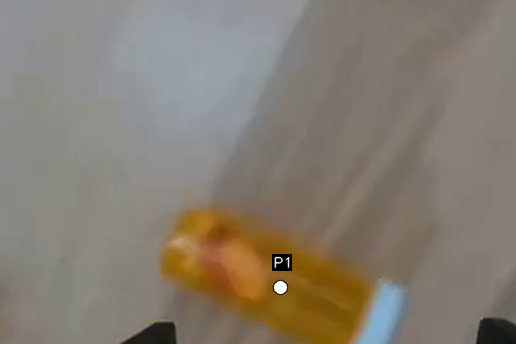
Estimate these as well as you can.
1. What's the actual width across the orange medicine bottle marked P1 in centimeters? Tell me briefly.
The real-world width of the orange medicine bottle marked P1 is close to 2.5 cm.
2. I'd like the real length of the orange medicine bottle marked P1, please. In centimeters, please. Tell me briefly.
The actual length of the orange medicine bottle marked P1 is close to 6.9 cm.
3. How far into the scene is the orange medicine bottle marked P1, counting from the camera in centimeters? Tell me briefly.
The distance between the lens and the orange medicine bottle marked P1 is 15.4 cm.
